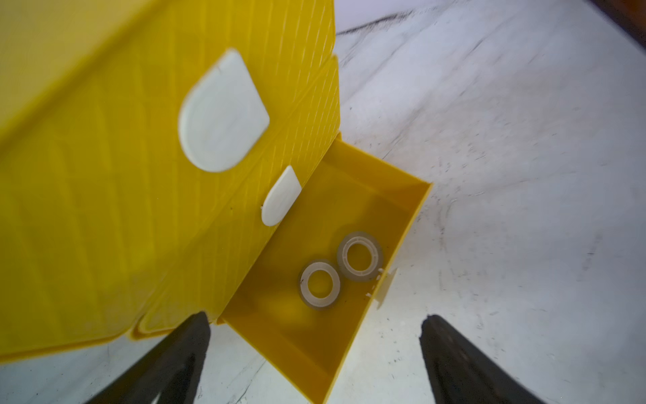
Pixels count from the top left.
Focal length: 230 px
side offset the drawer at column 357, row 194	right 5 cm
the drawer at column 357, row 194 depth	27 cm
